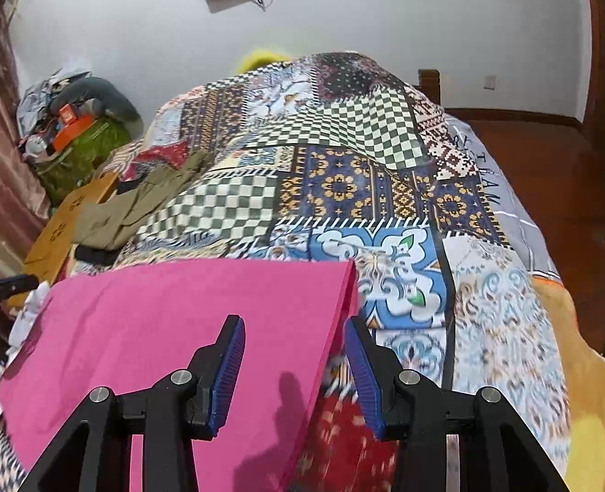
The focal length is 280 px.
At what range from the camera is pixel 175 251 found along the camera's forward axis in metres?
0.291

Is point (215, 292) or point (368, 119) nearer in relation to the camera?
point (215, 292)

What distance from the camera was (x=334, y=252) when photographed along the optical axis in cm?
27.8

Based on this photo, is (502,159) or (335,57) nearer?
(335,57)

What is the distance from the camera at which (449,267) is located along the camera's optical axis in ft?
0.772

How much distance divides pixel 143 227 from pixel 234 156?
165 mm

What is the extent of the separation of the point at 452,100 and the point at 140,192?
162.2 cm

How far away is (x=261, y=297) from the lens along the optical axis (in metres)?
0.202

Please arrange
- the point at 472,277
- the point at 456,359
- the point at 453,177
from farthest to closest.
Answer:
the point at 453,177
the point at 472,277
the point at 456,359

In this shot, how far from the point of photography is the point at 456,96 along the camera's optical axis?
4.231ft

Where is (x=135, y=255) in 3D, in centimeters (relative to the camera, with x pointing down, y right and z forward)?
(1.0, -20.4, 30.4)

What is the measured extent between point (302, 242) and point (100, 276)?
0.222 meters

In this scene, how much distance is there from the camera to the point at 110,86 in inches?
46.72

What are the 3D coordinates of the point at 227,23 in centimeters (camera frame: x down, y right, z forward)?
(-113.5, -36.7, 106.9)

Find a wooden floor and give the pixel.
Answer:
(552, 172)

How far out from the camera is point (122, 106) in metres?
1.310

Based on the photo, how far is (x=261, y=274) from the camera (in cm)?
21.9

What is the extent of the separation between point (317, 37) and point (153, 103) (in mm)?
1027
